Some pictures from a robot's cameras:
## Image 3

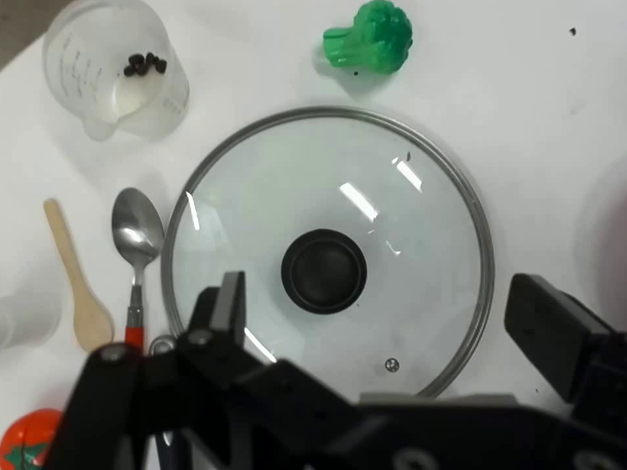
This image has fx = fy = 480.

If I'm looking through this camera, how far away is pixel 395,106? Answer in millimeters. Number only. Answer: 378
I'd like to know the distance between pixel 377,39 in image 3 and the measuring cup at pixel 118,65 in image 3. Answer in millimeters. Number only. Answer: 205
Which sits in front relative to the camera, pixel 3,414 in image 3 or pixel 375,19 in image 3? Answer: pixel 375,19 in image 3
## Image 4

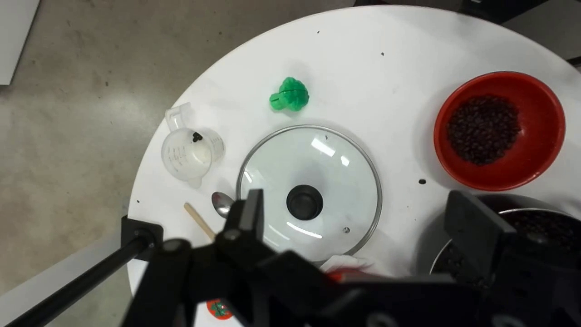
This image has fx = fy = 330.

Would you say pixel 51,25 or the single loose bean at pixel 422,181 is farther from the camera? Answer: pixel 51,25
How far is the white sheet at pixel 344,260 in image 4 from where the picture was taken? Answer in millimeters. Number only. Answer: 572
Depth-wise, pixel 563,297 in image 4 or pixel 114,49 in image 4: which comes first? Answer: pixel 563,297 in image 4
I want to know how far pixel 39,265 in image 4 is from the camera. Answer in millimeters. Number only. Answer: 1640
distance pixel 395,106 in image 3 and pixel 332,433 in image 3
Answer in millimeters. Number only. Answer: 332
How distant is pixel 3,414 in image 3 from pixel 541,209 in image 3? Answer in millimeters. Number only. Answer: 455
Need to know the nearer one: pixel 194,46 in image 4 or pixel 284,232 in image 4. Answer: pixel 284,232 in image 4
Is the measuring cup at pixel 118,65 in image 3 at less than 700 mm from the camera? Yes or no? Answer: Yes
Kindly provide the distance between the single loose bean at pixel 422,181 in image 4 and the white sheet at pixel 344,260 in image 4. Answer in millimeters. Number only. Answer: 185
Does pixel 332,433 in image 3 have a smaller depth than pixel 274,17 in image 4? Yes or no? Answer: Yes
